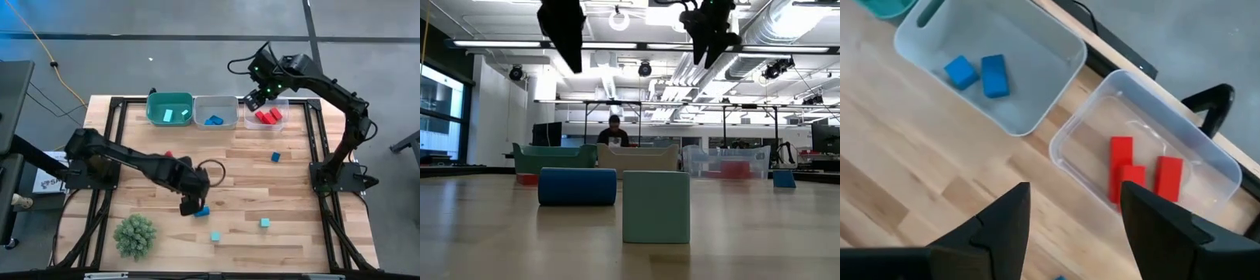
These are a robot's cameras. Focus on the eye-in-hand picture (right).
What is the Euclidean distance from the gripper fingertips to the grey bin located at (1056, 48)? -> Roughly 11.7 inches.
